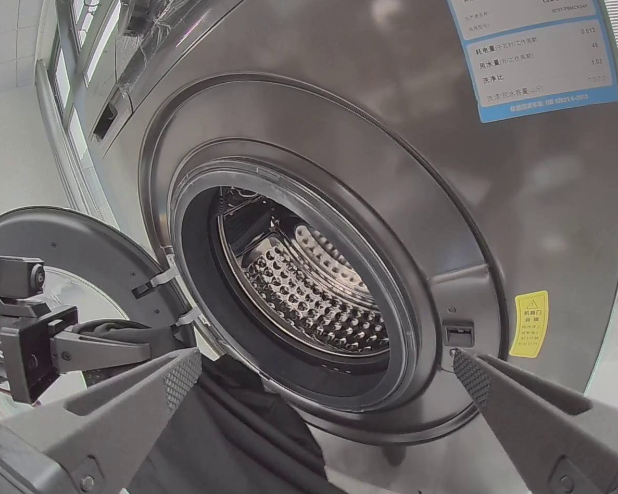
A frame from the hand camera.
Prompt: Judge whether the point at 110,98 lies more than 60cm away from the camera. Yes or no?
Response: no

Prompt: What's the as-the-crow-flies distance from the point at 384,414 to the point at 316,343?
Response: My estimate is 16.5cm.

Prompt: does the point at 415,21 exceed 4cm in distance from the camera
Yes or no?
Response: yes

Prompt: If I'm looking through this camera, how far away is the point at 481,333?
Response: Looks like 16.4cm.

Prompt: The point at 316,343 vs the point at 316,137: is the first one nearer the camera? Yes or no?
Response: no

